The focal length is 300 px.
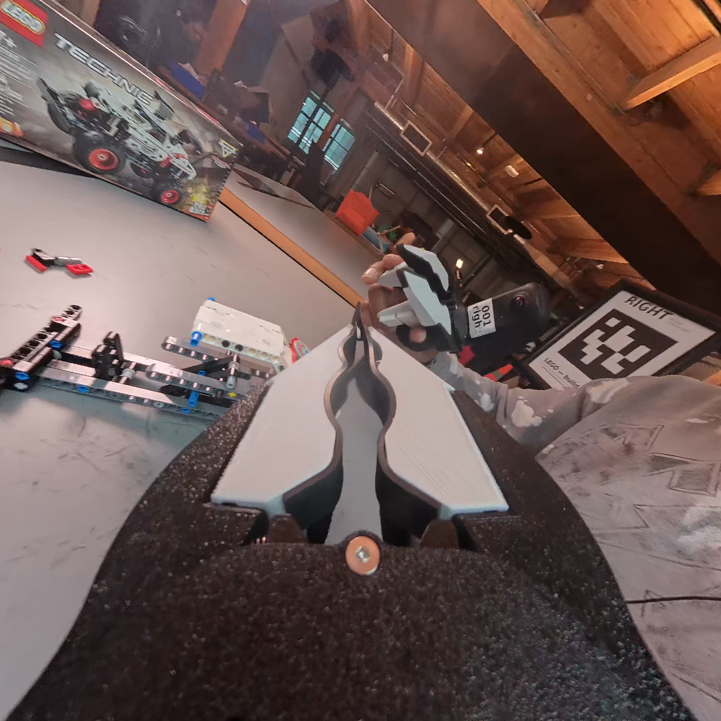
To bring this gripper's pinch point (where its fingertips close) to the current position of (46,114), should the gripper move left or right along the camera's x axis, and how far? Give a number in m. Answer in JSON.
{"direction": "left", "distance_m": 0.350}

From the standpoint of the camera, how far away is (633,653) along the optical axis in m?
0.045

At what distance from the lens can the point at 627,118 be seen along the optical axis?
10.131 feet

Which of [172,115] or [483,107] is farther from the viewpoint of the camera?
[483,107]

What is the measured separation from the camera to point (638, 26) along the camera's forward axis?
260.0cm

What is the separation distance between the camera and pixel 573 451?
31.8cm

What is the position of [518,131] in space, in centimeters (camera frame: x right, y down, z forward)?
(169.8, -247.1, 326.1)

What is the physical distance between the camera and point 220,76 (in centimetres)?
249.6

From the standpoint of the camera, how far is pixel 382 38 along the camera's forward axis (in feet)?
14.552

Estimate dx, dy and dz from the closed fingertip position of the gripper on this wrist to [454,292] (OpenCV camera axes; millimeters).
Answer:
(100, -58, 168)

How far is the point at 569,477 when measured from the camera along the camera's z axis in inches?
11.63

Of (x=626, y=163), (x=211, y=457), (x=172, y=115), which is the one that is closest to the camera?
(x=211, y=457)

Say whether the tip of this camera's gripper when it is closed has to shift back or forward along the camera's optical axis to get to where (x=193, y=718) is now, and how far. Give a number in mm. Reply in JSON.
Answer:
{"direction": "back", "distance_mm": 116}

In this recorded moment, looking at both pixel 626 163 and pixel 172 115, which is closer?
pixel 172 115

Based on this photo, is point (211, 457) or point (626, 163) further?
point (626, 163)

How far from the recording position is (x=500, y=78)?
309.4cm

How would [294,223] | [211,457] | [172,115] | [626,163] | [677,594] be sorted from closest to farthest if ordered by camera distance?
1. [211,457]
2. [677,594]
3. [172,115]
4. [294,223]
5. [626,163]

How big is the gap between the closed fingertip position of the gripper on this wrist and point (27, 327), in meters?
0.222

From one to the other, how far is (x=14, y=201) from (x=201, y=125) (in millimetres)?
263

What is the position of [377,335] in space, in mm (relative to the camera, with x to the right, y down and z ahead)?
(7, -10, 125)

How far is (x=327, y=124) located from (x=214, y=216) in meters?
5.669

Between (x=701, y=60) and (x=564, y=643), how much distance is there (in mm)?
3988

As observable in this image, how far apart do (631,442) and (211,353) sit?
0.382 meters

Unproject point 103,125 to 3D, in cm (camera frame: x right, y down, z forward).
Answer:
(-31.5, -28.7, 37.0)

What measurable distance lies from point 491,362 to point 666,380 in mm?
852

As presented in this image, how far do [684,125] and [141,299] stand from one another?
4.958m

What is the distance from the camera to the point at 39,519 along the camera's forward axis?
13.7cm
